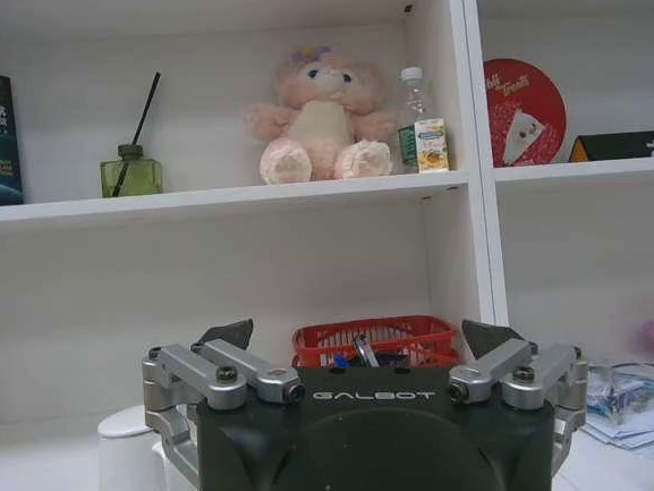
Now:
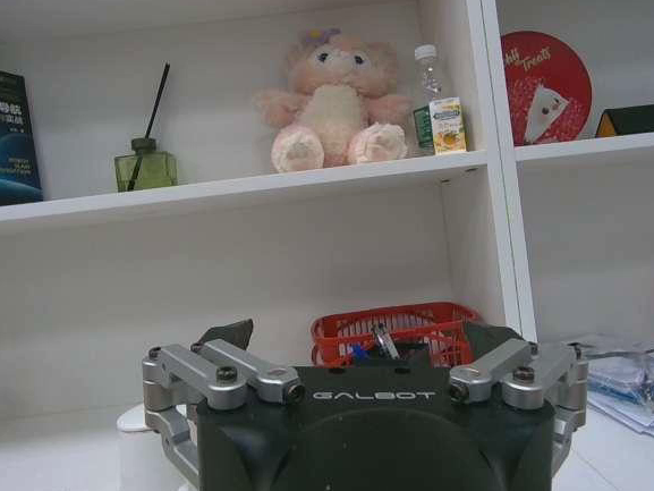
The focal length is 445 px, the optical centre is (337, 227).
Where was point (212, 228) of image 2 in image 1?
[196, 236]
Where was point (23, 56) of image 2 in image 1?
[10, 57]
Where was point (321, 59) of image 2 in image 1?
[311, 76]
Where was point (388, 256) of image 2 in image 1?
[369, 269]
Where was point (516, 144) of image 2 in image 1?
[495, 165]
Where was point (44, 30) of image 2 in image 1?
[34, 32]
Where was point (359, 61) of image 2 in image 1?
[348, 80]
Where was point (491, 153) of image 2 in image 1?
[472, 173]
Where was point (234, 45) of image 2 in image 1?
[225, 58]
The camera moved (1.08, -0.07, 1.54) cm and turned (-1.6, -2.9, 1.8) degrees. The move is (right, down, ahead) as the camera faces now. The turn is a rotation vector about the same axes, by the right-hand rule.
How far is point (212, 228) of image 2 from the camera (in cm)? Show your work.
Match in image 1: (196, 236)
Lens distortion: small
Corrected for the turn = (196, 236) rotated by (1.6, 2.9, -1.8) degrees = (221, 228)
Parallax in x = 221 - 212 = 9 px, too small to triangulate
Estimated depth ~ 79.4 cm
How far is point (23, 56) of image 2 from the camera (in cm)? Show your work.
Match in image 1: (10, 57)
Lens distortion: small
Corrected for the turn = (10, 57) rotated by (1.6, 2.9, -1.8) degrees = (35, 59)
Parallax in x = 35 - 23 = 12 px
Pixels from centre = 35 - 337 = -302 px
Depth = (focal length * move right - pixels from centre * move ahead) / parallax = (445 * 1.08 - (-302) * 1.54) / 12 = (480.6 - (-465.08)) / 12 = 945.68 / 12 = 78.8 cm
